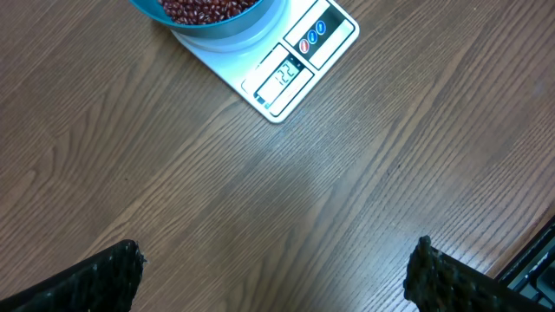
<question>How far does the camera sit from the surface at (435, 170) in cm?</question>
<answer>32.8 cm</answer>
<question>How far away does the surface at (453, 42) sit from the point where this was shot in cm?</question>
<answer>33.4 cm</answer>
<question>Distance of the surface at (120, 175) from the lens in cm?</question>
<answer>34.2 cm</answer>
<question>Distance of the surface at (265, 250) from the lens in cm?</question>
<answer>33.1 cm</answer>
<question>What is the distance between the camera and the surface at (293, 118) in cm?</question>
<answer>33.7 cm</answer>
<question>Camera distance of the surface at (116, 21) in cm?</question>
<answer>35.2 cm</answer>
